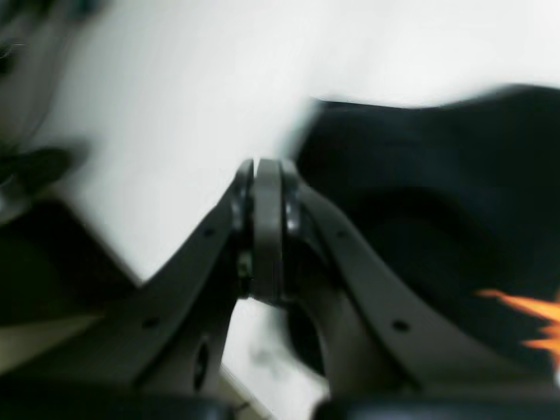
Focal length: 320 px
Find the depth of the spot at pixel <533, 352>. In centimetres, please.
Roughly 18.3 cm from the viewpoint.
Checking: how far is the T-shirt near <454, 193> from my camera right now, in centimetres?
The camera is 21.2 cm from the T-shirt near <454, 193>.
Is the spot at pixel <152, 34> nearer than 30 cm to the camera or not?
No.
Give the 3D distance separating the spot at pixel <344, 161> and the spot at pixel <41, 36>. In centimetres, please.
My estimate is 69.0 cm.
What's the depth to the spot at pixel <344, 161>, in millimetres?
The camera is 255 mm from the spot at pixel <344, 161>.
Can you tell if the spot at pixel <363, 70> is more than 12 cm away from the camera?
Yes.
